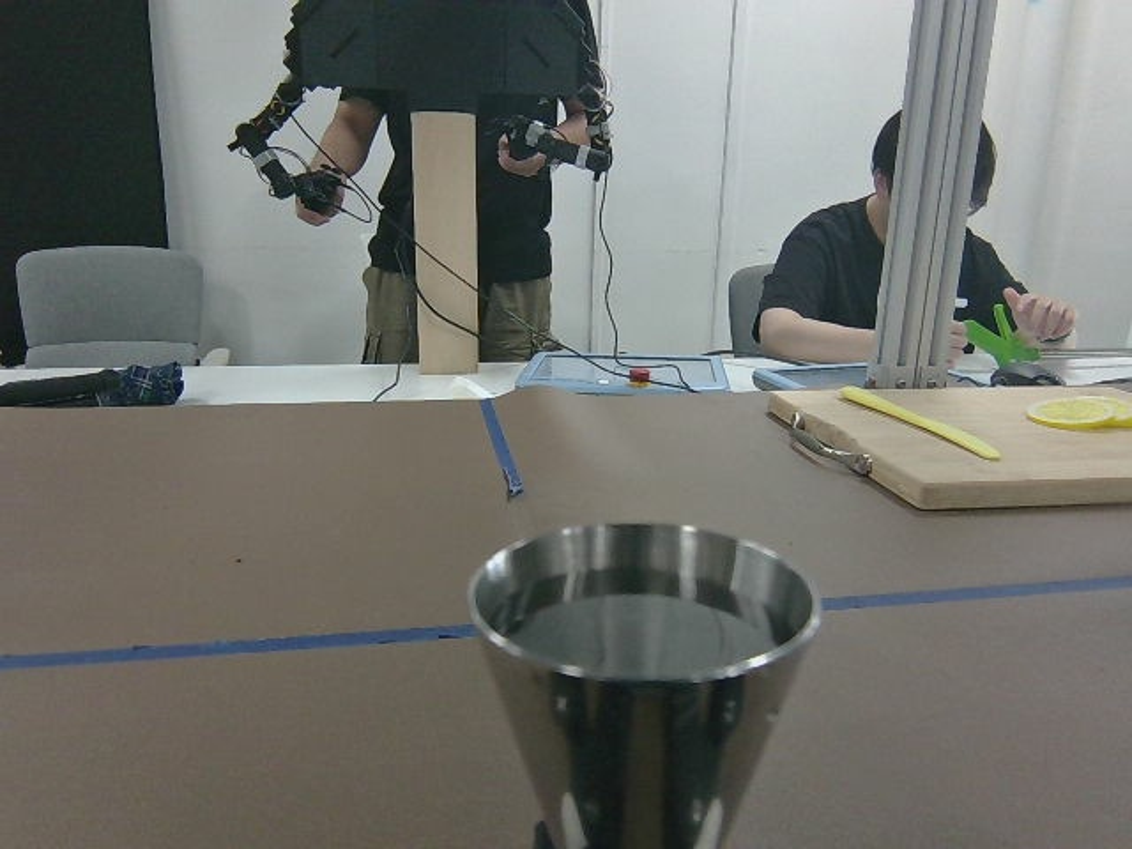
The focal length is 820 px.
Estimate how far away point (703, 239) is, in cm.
269.0
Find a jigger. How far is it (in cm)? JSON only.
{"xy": [642, 644], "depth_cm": 20.4}
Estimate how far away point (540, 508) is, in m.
0.475
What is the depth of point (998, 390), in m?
0.722
